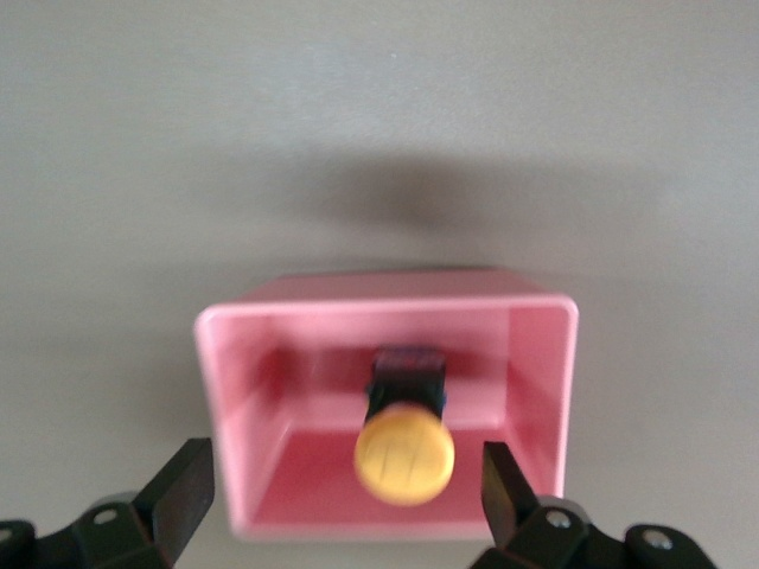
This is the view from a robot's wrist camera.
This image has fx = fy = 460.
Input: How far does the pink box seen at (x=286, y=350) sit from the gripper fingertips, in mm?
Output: 104 millimeters
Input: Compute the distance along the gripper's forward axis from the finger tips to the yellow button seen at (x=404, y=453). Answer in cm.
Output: 1.3 centimeters
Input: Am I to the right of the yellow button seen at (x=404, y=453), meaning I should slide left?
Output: No
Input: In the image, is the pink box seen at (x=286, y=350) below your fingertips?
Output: No
